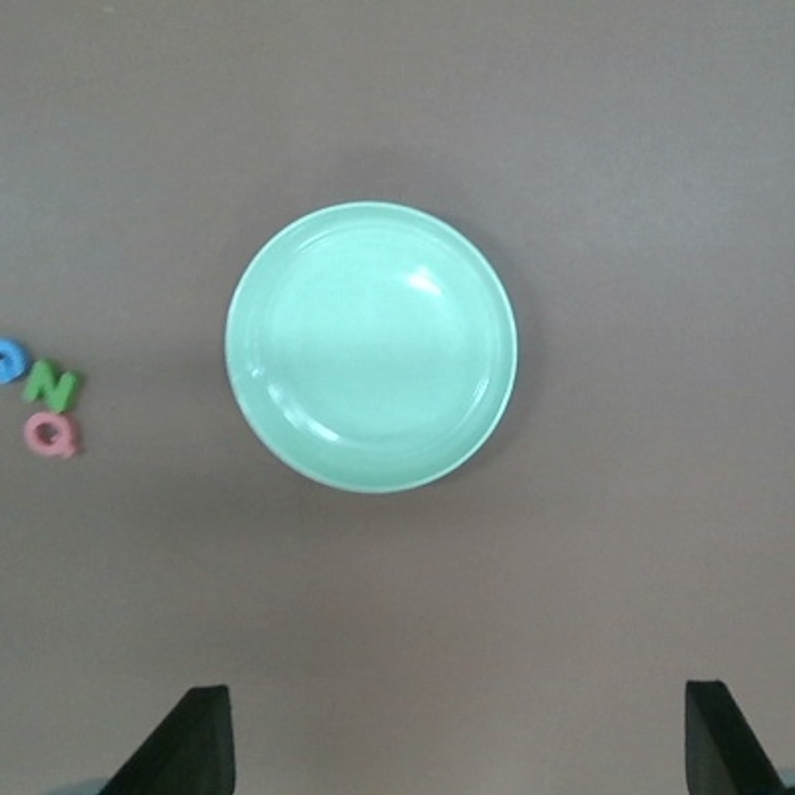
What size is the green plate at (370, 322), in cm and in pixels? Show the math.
Actual size ≈ 19.8 cm
Opposite edges: (225, 347), (515, 347)
Apparent size = 515 - 225 = 290 px
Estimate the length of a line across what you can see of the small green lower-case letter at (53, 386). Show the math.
Actual size ≈ 3.6 cm
Opposite edges: (27, 377), (74, 394)
Apparent size = sqrt((74 - 27)^2 + (394 - 377)^2) = 50 px
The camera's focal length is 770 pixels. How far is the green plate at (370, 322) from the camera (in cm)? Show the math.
Distance = focal length * actual size / apparent size = 770 * 19.8 / 290 = 52.6 cm
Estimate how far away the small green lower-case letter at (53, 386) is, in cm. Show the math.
Distance = focal length * actual size / apparent size = 770 * 3.6 / 50 = 55.4 cm
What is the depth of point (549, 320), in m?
0.547
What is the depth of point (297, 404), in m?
0.552
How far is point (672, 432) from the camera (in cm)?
56.2
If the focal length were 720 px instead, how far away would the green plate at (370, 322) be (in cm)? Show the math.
Distance = focal length * actual size / apparent size = 720 * 19.8 / 290 = 49.2 cm
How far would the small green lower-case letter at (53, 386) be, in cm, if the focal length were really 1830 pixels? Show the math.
Distance = focal length * actual size / apparent size = 1830 * 3.6 / 50 = 131.8 cm
